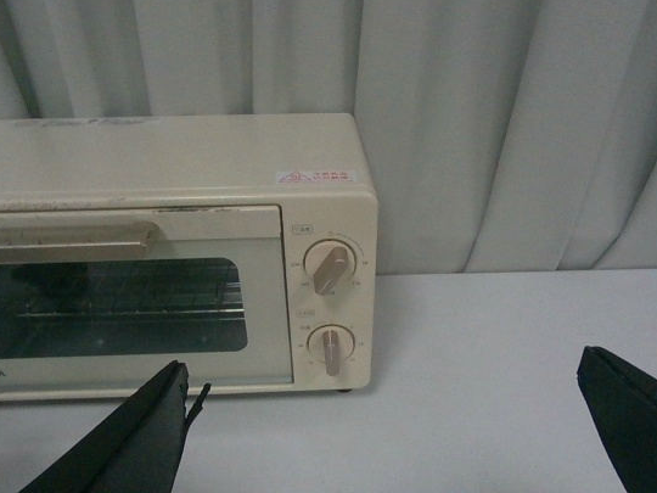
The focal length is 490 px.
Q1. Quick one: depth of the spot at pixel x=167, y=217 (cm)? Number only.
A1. 30.8

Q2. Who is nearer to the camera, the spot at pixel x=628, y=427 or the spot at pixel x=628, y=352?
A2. spot at pixel x=628, y=427

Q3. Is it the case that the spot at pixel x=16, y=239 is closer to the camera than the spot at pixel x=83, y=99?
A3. yes

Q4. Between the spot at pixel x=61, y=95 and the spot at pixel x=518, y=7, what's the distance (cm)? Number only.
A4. 44.6

